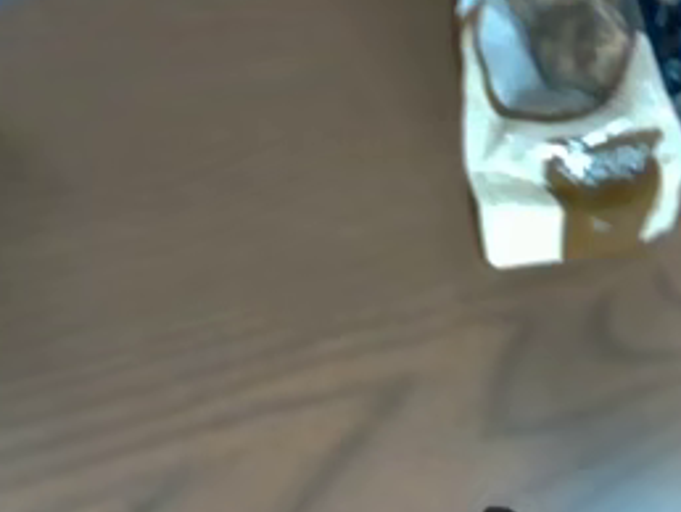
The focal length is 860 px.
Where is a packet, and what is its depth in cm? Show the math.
Location: (579, 154)
Endpoints: (459, 51), (640, 32)
Size in pixels = √((640 - 459)² + (51 - 32)²) = 182 px
Actual size ≈ 8.9 cm
Depth = focal length · actual size / size in pixels = 860 · 8.9 / 182 = 42.1 cm
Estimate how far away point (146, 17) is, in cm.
31.7
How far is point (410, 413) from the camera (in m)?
0.355
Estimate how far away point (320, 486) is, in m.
0.320
